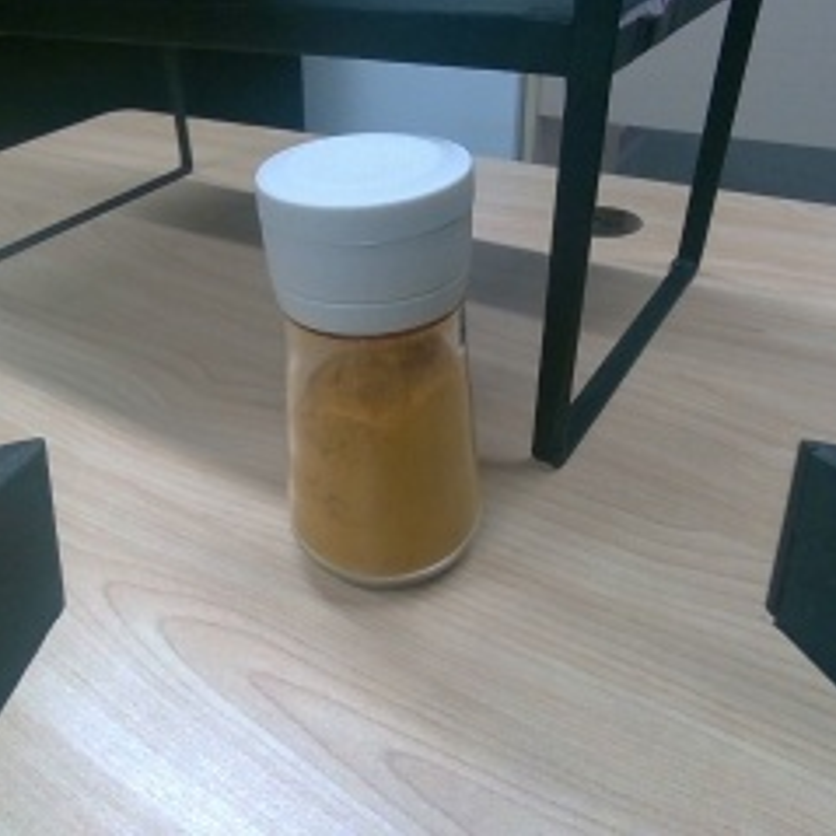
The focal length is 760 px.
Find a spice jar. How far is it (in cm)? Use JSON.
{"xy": [369, 194], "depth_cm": 20.3}
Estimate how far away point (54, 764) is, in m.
0.236
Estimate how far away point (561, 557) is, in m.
0.291
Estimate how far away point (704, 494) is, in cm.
31.4
